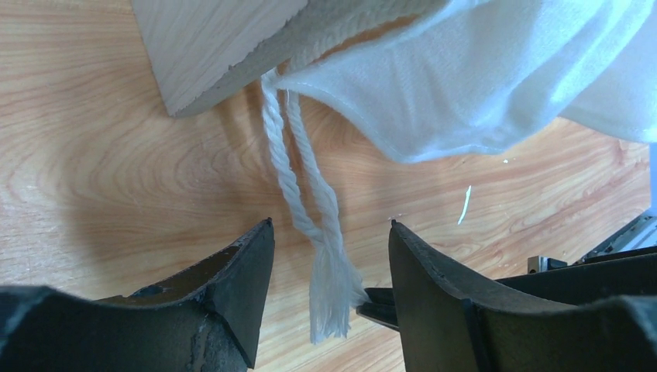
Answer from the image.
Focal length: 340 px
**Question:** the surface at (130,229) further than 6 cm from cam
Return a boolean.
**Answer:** true

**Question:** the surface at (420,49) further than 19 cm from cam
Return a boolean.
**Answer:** false

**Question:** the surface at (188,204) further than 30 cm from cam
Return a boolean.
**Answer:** false

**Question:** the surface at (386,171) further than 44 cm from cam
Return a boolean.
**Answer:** false

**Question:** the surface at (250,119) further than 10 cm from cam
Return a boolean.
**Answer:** true

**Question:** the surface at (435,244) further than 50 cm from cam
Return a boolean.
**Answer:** false

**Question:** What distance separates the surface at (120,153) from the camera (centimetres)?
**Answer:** Somewhere near 13.1 cm.

